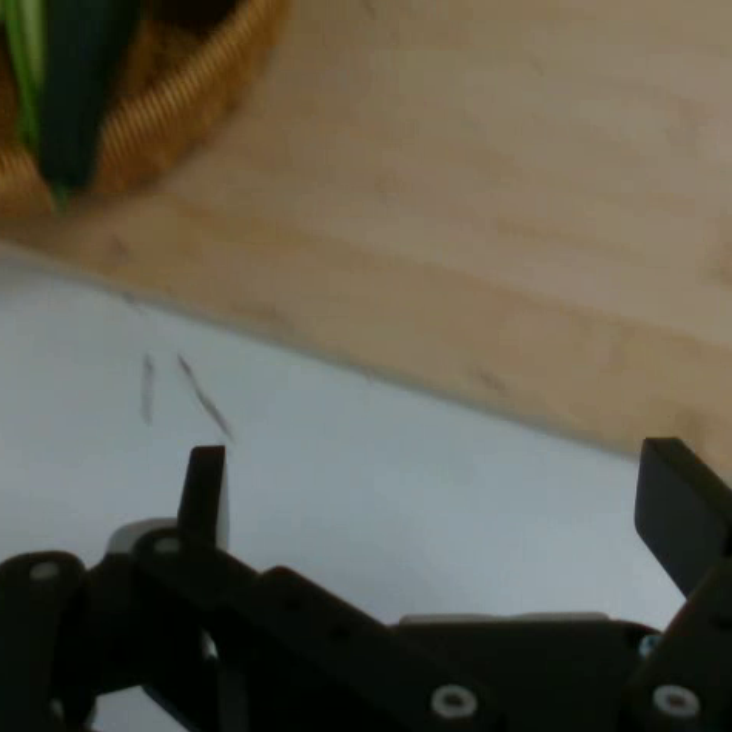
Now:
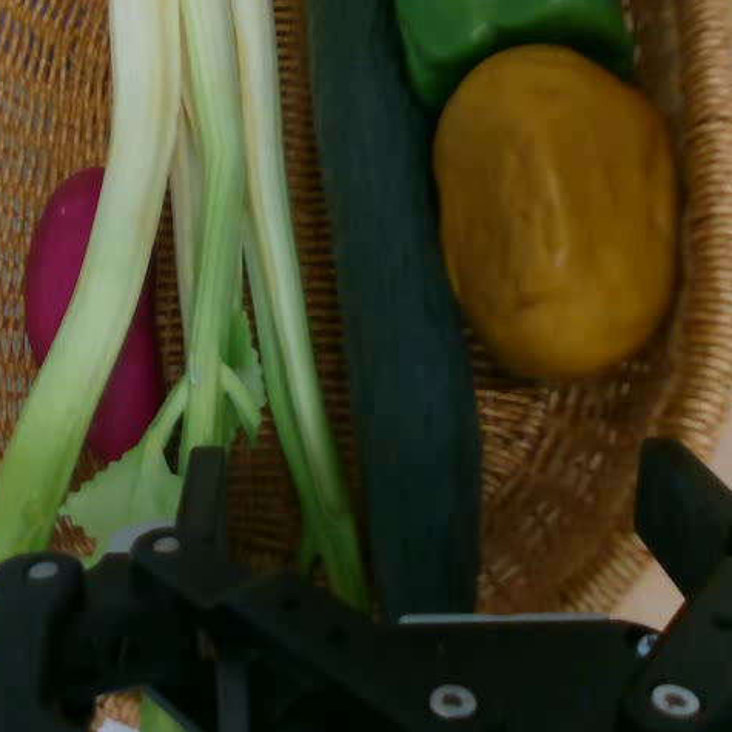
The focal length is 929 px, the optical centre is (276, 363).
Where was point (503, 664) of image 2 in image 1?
on the gripper
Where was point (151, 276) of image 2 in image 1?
out of view
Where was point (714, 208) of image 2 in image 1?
out of view
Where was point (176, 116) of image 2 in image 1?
out of view
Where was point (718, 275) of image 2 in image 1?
out of view
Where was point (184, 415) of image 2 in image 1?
out of view
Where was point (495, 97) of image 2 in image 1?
out of view
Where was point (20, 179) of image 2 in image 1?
out of view
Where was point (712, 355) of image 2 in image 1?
out of view
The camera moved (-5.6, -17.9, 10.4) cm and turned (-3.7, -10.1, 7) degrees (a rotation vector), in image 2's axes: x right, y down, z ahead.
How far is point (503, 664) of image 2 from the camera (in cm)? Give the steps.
In image 1: it moves with the camera, so can't triangulate
Depth by eye ~ 11.1 cm
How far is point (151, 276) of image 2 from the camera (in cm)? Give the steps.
In image 1: out of view, so can't triangulate
Depth by eye ~ 34.4 cm
